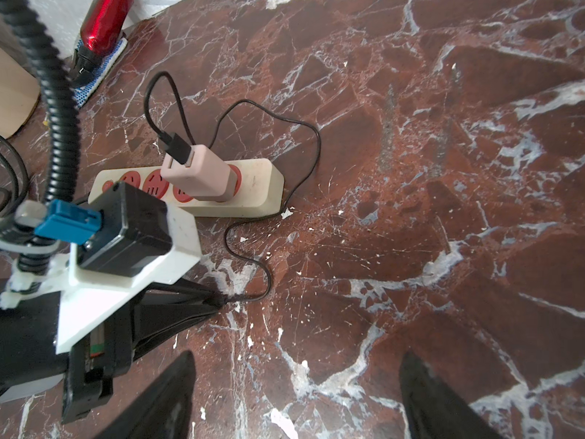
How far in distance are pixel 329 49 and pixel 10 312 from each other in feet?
1.087

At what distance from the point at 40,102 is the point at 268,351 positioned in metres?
0.686

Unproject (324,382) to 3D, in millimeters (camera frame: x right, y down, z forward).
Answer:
(24, 114, 184)

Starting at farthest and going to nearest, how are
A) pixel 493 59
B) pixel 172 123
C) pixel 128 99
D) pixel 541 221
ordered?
1. pixel 128 99
2. pixel 172 123
3. pixel 493 59
4. pixel 541 221

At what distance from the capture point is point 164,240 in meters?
0.118

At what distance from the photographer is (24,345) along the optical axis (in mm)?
132

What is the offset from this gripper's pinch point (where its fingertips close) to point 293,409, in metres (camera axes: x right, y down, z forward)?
(-0.001, 0.083, 0.091)

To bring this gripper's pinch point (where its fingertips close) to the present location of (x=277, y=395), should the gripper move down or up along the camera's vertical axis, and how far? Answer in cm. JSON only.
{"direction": "down", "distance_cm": 7.7}

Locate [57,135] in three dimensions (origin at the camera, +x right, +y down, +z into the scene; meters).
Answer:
(-0.086, -0.029, 0.091)

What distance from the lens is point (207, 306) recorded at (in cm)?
21.5

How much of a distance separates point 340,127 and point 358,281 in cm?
14.1

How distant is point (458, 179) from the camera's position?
193 millimetres

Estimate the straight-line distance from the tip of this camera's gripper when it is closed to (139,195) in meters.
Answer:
0.099

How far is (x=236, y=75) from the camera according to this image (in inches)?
12.78

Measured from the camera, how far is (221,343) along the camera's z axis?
0.729 ft

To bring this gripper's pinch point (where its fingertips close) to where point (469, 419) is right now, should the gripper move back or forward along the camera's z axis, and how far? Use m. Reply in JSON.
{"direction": "back", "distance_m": 0.032}

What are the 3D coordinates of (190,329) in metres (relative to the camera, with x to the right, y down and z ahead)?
(-0.098, 0.098, 0.238)

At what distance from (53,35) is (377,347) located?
827 millimetres

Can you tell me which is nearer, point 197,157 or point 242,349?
point 197,157

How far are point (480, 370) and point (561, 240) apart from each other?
9.6cm

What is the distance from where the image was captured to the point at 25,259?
10.7 centimetres

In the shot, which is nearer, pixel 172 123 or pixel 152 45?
pixel 172 123

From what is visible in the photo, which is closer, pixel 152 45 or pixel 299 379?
pixel 299 379

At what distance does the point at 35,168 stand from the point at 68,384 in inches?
19.27

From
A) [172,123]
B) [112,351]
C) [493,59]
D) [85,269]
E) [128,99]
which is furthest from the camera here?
[128,99]

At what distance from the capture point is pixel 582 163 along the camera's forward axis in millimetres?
168

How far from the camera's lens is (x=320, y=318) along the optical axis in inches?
7.82
